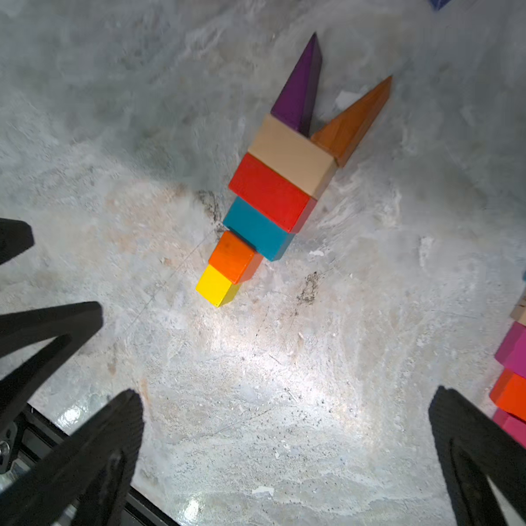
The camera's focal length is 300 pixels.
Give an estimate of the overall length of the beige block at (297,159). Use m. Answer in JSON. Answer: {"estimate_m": 0.061}
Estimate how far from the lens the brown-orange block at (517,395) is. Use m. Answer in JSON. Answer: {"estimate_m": 0.194}
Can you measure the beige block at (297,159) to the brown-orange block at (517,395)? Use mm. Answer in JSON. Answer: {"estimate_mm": 208}
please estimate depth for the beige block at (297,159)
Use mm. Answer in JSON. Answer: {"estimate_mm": 210}
